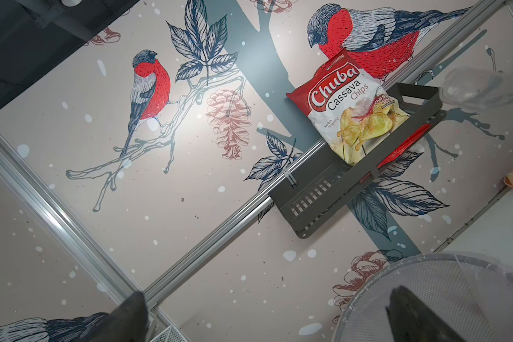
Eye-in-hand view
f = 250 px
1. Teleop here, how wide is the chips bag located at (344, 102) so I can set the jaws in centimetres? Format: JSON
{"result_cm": 22.3}
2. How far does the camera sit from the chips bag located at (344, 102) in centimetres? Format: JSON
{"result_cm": 55.1}
